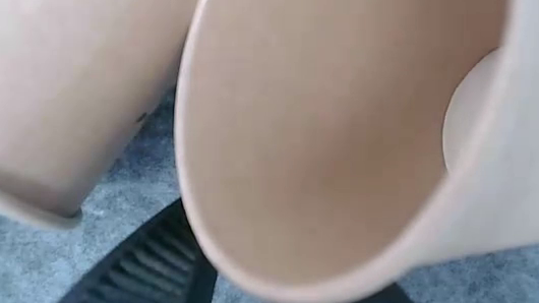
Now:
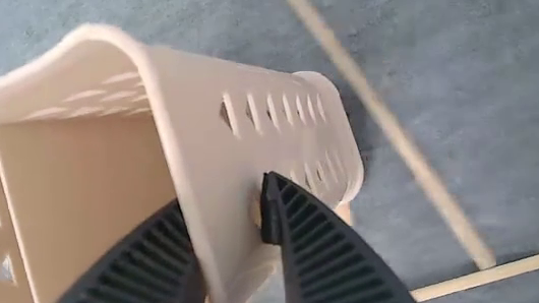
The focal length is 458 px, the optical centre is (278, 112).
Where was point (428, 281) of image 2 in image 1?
out of view
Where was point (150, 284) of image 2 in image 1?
on the gripper
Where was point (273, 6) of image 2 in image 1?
out of view
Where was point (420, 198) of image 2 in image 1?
out of view
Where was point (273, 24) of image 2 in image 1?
out of view
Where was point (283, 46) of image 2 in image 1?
out of view
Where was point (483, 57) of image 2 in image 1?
out of view
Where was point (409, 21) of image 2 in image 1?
out of view
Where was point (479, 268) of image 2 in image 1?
out of view
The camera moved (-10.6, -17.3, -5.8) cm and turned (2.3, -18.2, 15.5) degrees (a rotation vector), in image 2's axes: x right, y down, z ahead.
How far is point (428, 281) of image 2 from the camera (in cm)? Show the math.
In image 1: out of view, so can't triangulate
Depth ≈ 22.9 cm
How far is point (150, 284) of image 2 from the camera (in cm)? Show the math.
In image 1: it moves with the camera, so can't triangulate
Depth ≈ 8.8 cm
